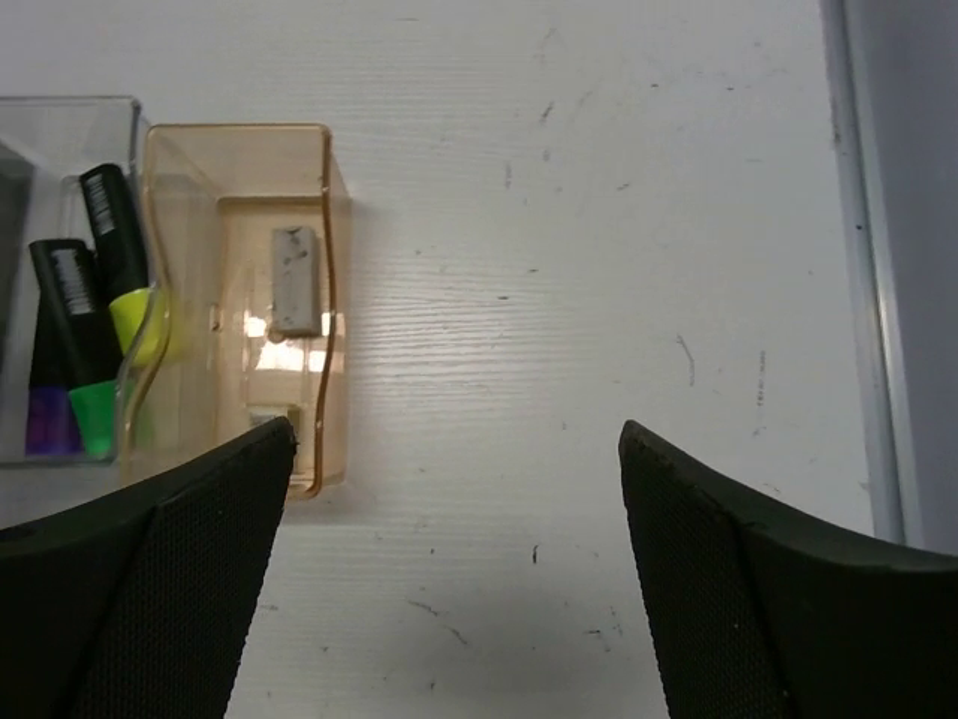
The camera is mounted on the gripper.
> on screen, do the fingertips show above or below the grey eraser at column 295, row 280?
below
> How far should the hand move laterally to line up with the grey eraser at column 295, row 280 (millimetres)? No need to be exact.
87 mm to the left
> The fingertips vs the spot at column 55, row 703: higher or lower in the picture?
higher
